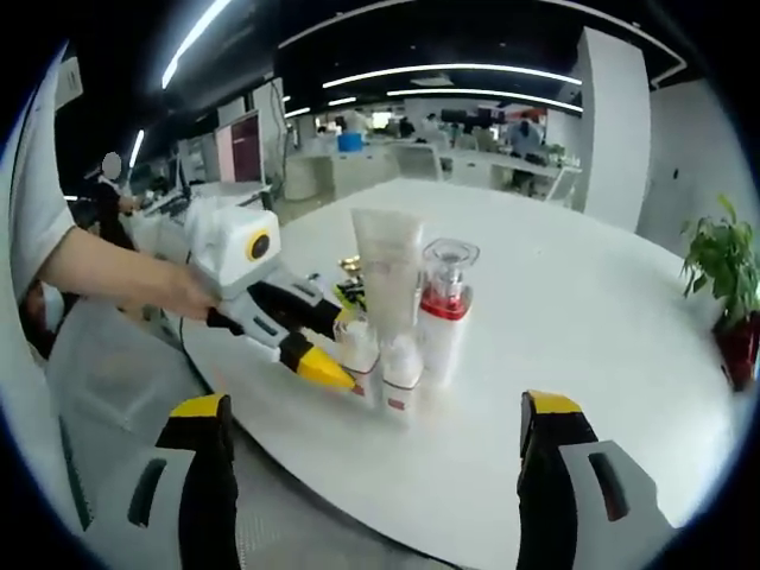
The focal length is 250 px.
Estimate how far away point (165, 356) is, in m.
0.28
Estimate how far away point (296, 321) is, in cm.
23.7
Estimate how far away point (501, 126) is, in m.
3.62
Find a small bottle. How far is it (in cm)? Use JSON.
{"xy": [447, 297], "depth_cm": 18.4}
